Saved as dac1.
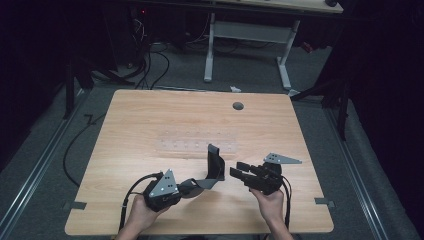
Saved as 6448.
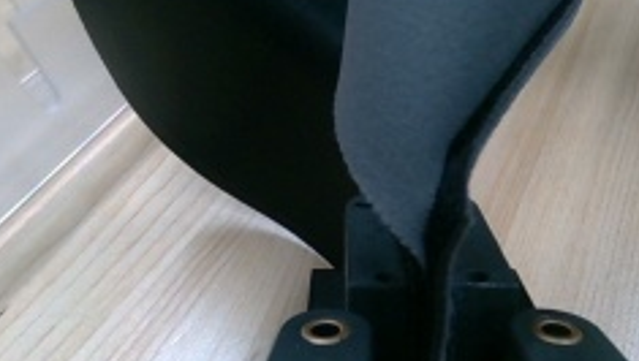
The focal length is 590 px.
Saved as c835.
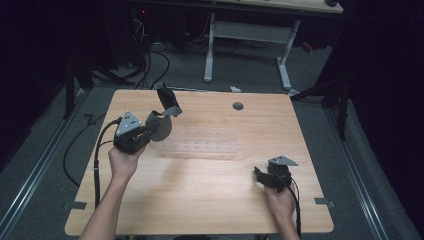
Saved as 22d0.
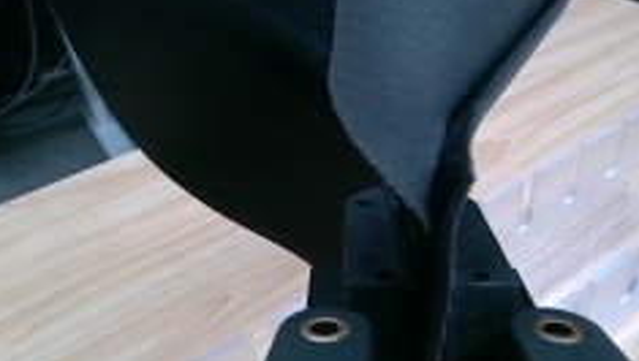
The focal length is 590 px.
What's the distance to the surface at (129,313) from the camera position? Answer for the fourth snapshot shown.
The camera is 32.6 cm from the surface at (129,313).

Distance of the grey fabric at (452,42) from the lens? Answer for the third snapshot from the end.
About 6.4 cm from the camera.

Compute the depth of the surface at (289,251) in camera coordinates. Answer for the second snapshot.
22.2 cm or so.

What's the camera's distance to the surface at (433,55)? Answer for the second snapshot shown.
6.4 cm.

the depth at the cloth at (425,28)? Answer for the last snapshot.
Estimated at 6.6 cm.

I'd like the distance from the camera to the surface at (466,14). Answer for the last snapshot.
Depth: 6.6 cm.

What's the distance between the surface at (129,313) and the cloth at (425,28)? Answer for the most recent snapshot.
About 30.0 cm apart.

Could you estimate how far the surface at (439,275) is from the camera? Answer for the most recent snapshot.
7.3 cm.

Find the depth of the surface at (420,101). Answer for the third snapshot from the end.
Depth: 6.7 cm.

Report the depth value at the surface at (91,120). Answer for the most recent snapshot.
About 163.9 cm from the camera.

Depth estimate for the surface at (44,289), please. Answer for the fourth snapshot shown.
About 34.6 cm.

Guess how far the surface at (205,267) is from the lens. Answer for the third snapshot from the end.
Its depth is about 22.1 cm.

